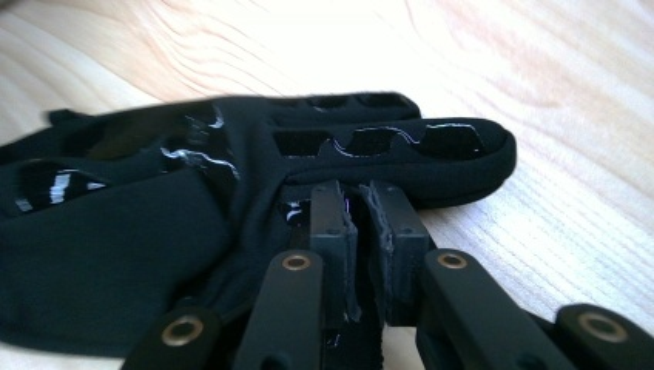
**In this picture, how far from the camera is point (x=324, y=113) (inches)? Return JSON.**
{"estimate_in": 4.5}

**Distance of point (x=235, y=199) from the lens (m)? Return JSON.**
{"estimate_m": 0.103}

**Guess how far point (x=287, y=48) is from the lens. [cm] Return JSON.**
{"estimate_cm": 14.6}

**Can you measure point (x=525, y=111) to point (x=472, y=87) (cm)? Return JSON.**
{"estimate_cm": 2.2}

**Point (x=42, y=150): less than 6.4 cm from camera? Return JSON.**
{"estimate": false}

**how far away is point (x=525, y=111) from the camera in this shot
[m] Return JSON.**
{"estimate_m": 0.128}

